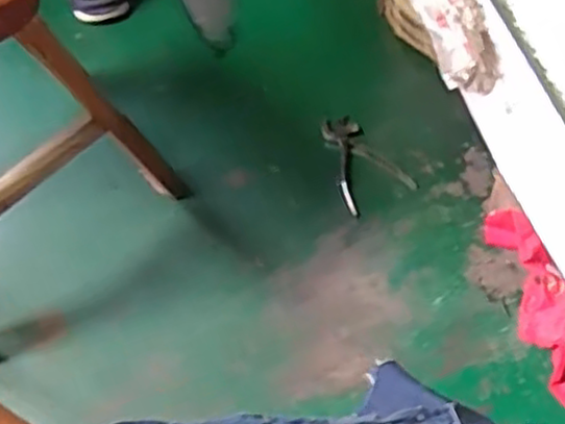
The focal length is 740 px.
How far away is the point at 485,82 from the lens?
1.543 feet

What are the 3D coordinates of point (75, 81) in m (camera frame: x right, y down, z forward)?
(-0.249, -0.157, 0.983)

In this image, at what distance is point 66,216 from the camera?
1139mm

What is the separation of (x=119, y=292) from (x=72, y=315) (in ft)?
0.24

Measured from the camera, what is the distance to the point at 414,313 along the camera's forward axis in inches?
42.18

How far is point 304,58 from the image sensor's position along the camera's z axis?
1.33m

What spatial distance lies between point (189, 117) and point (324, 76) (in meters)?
0.25

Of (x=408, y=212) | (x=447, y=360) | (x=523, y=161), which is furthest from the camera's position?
(x=408, y=212)

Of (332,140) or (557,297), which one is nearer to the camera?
(557,297)

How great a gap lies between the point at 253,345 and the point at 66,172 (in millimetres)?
365

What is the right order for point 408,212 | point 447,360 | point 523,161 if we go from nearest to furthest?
1. point 523,161
2. point 447,360
3. point 408,212

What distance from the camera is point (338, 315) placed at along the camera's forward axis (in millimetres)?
1088

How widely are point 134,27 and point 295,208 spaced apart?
461mm

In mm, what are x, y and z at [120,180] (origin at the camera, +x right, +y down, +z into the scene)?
(-235, -42, 1161)

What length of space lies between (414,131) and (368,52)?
6.29 inches

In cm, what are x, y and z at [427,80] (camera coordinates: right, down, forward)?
(25.9, -22.9, 130.9)

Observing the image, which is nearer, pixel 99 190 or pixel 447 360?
pixel 447 360

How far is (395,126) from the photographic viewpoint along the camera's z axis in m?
1.31

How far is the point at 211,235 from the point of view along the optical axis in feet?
3.82

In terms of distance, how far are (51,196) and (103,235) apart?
0.09 metres

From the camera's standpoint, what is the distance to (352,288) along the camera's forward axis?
1.10 metres

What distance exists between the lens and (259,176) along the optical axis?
3.951 ft
